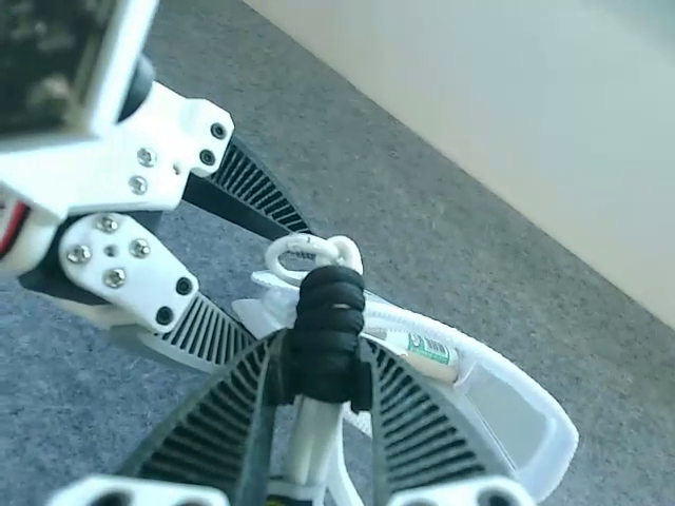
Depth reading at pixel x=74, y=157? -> about 0.115 metres
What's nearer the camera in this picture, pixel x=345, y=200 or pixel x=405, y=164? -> pixel x=345, y=200
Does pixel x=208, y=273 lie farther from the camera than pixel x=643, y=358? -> no
